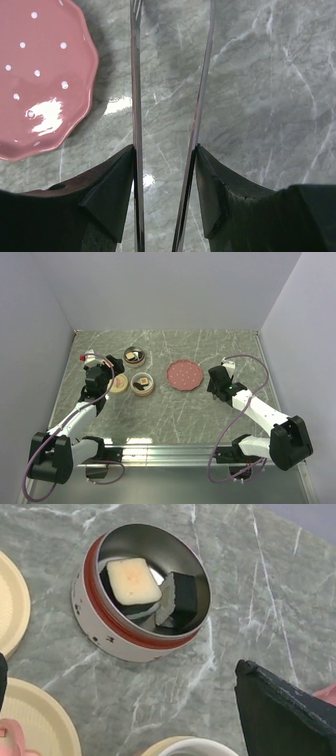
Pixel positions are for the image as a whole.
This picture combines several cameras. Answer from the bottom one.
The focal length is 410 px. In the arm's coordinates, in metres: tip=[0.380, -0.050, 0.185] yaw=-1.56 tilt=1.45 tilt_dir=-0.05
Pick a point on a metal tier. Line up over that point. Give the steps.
Metal tier: at (137, 600)
Going straight down, the gripper lands at: (28, 746)
Gap right in the picture ≈ 0.062 m
Gap up in the picture ≈ 0.114 m
Picture right, in the arm's axes = (cos(yaw), sin(yaw)) = (cos(-1.56), sin(-1.56)) = (0.011, -1.000)
Picture up, in the arm's axes = (-sin(yaw), cos(yaw)) = (1.000, 0.011)
Move = gap right * picture right + gap up * picture up = 0.062 * (0.011, -1.000) + 0.114 * (1.000, 0.011) = (0.115, -0.061) m
Goal = tip + move = (0.380, -0.050) + (0.115, -0.061) = (0.495, -0.111) m
Length of the move = sqrt(0.115^2 + (-0.061)^2) = 0.130 m
Lined up already (within 0.02 m)? 0.130 >= 0.02, so no
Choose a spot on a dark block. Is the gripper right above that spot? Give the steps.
Dark block: at (180, 597)
Going straight down, the gripper lands at: (28, 746)
Gap right in the picture ≈ 0.107 m
Gap up in the picture ≈ 0.135 m
Picture right, in the arm's axes = (cos(yaw), sin(yaw)) = (cos(-1.56), sin(-1.56)) = (0.011, -1.000)
Picture up, in the arm's axes = (-sin(yaw), cos(yaw)) = (1.000, 0.011)
Move = gap right * picture right + gap up * picture up = 0.107 * (0.011, -1.000) + 0.135 * (1.000, 0.011) = (0.136, -0.106) m
Goal = tip + move = (0.380, -0.050) + (0.136, -0.106) = (0.516, -0.156) m
Length of the move = sqrt(0.136^2 + (-0.106)^2) = 0.172 m
Lined up (within 0.02 m)? 0.172 >= 0.02, so no
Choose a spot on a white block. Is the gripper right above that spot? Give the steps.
White block: at (132, 580)
Going straight down, the gripper lands at: (28, 746)
Gap right in the picture ≈ 0.056 m
Gap up in the picture ≈ 0.130 m
Picture right, in the arm's axes = (cos(yaw), sin(yaw)) = (cos(-1.56), sin(-1.56)) = (0.011, -1.000)
Picture up, in the arm's axes = (-sin(yaw), cos(yaw)) = (1.000, 0.011)
Move = gap right * picture right + gap up * picture up = 0.056 * (0.011, -1.000) + 0.130 * (1.000, 0.011) = (0.131, -0.055) m
Goal = tip + move = (0.380, -0.050) + (0.131, -0.055) = (0.511, -0.105) m
Length of the move = sqrt(0.131^2 + (-0.055)^2) = 0.142 m
Lined up (within 0.02 m)? 0.142 >= 0.02, so no
